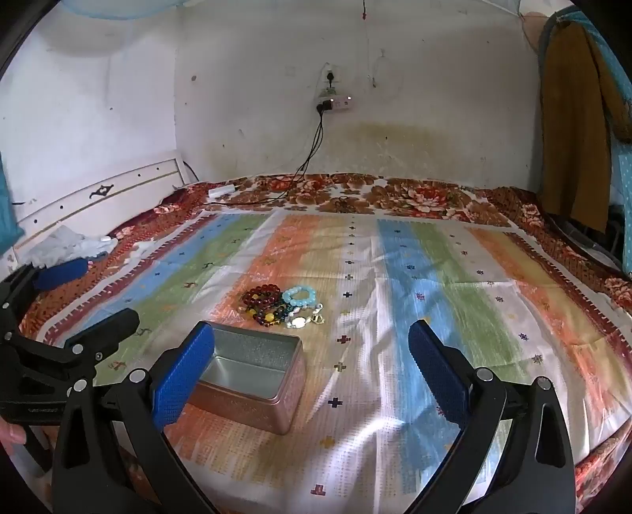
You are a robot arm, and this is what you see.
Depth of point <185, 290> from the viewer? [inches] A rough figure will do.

18 in from the camera.

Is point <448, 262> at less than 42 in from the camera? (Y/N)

Y.

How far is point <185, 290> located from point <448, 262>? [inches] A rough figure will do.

It comes to 24 in.

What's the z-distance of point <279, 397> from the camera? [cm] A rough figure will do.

Depth: 19 cm.

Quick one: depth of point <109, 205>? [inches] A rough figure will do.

Estimated at 31 in.

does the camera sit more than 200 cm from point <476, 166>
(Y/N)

N.

